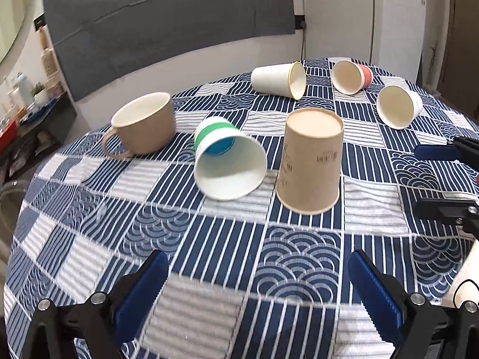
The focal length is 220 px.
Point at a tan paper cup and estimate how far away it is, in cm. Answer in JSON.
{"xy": [308, 177], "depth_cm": 19.1}
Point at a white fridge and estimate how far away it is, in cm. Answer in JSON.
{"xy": [365, 17], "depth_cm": 64.7}
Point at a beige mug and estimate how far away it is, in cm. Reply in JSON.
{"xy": [145, 123], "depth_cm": 26.2}
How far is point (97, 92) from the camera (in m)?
0.732
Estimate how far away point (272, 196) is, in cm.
23.9
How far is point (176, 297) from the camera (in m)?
0.168
